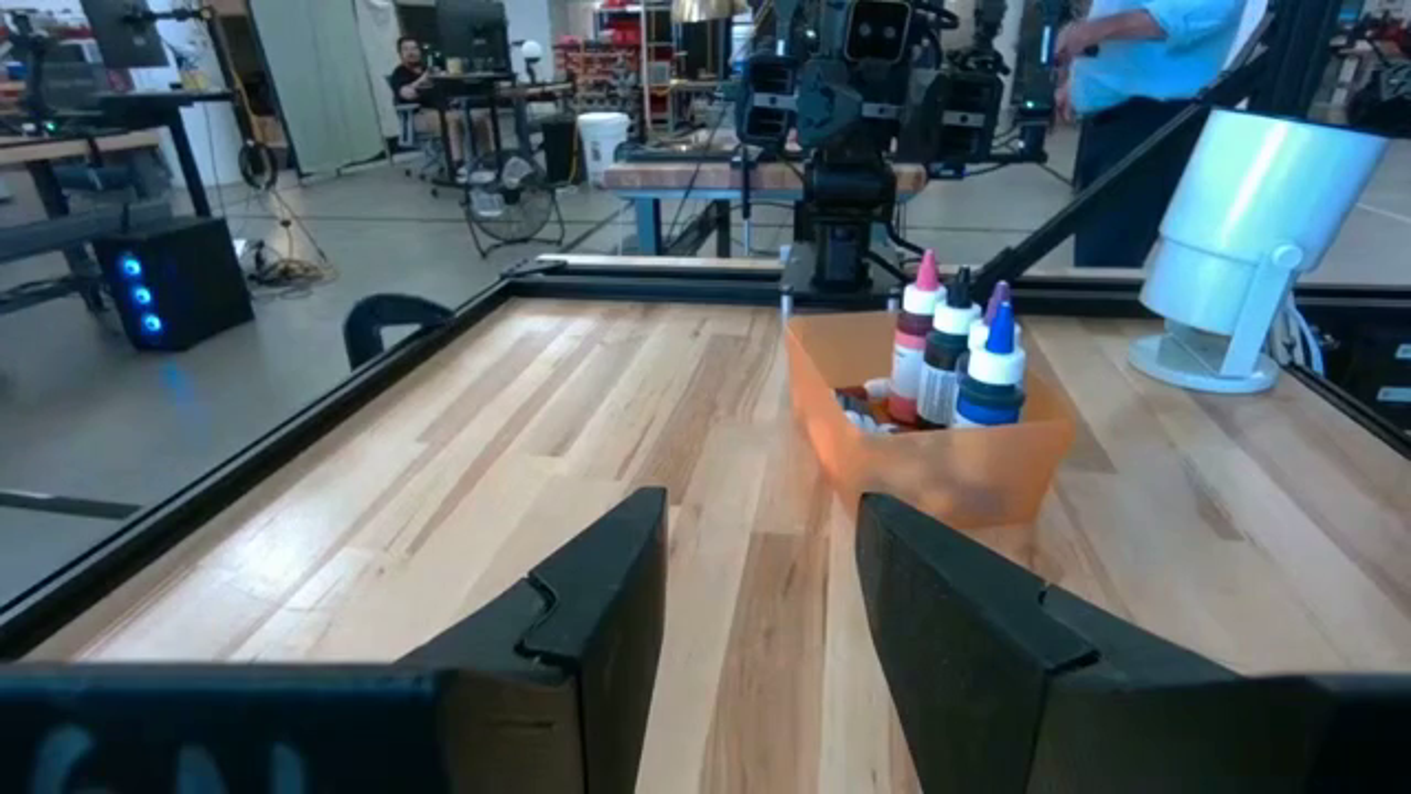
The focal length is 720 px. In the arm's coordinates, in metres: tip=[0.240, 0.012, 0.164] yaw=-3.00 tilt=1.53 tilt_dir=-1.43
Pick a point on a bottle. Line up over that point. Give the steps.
Bottle: at (922, 294)
Where the gripper would land: below the image
Error right in the image ≈ 0.131 m
Error up in the image ≈ 0.378 m
Image right, in the arm's axes = (cos(yaw), sin(yaw)) = (cos(-3.00), sin(-3.00)) = (-0.990, -0.141)
Image up, in the arm's axes = (-sin(yaw), cos(yaw)) = (0.141, -0.990)
Move = error right × image right + error up × image up = 0.131 × (-0.990, -0.141) + 0.378 × (0.141, -0.990) = (-0.076, -0.393) m
New position = tip + move = (0.240, 0.012) + (-0.076, -0.393) = (0.164, -0.381) m
Distance to move = √((-0.076)² + (-0.393)²) = 0.400 m
Lined up already (within 0.02 m)? 0.400 ≥ 0.02, so no
